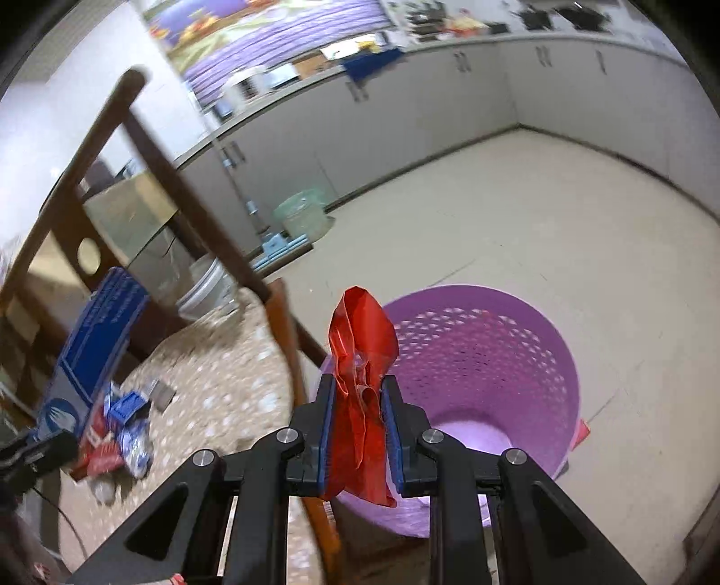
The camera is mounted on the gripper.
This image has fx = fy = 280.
Q: Estimate the camera's range to the spot at (x=412, y=197). No need to be exact. Reply in plain English.
A: I'd say 129cm.
Q: Under 20cm from the camera, the spot at (x=161, y=328)?
A: Nope
Q: How much more depth does the spot at (x=240, y=92) have than the spot at (x=384, y=398)? No need to be exact. Reply in plain English.
A: Roughly 96cm.
Q: Between the spot at (x=135, y=186) and the spot at (x=416, y=433), which is nearer the lens? Reply in plain English.
A: It's the spot at (x=416, y=433).
